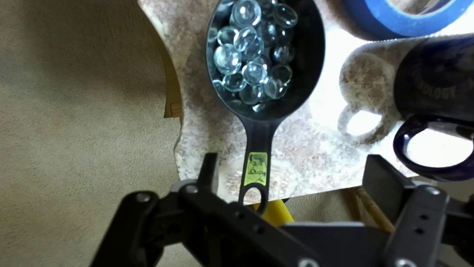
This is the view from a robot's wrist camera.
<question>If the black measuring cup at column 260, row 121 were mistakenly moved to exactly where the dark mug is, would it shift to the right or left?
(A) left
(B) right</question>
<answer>B</answer>
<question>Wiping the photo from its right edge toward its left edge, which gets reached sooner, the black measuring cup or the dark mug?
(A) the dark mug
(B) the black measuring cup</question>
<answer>A</answer>
